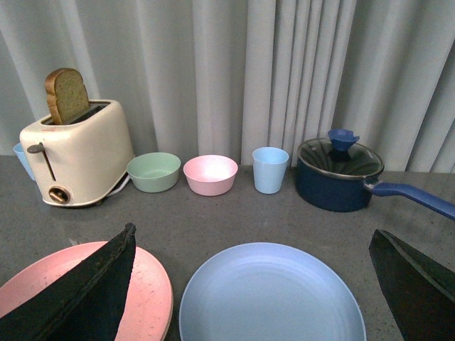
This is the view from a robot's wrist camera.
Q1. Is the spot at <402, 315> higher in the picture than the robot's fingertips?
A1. No.

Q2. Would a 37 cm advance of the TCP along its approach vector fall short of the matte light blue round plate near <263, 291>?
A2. No.

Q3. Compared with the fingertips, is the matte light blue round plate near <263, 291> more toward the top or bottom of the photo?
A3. Bottom.

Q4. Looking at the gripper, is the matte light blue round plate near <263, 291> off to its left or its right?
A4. right

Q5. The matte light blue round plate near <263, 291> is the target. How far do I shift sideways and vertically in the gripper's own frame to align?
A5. Right by 4.0 cm, then down by 26.3 cm.

